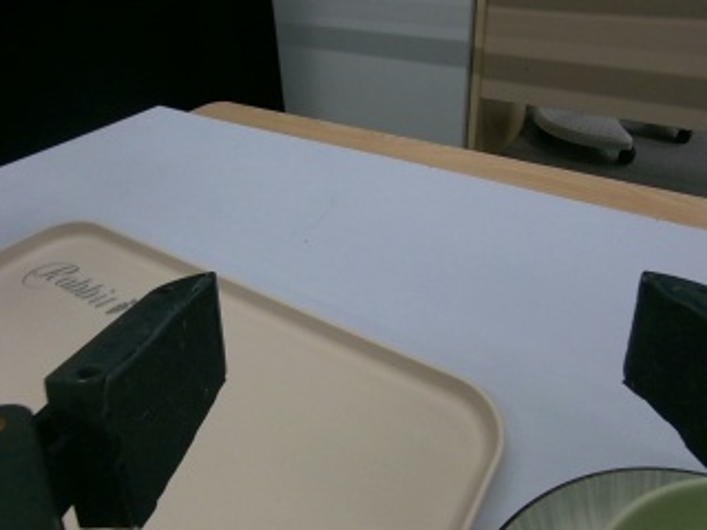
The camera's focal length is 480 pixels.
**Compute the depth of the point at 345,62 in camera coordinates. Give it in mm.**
~1552 millimetres

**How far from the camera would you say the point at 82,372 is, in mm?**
~64 millimetres

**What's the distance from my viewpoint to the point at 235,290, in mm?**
~319 millimetres

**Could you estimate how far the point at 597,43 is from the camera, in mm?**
~1178 millimetres

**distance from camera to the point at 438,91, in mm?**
~1437 millimetres

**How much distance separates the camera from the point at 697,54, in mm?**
~1077 millimetres

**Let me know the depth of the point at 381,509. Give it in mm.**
~203 millimetres

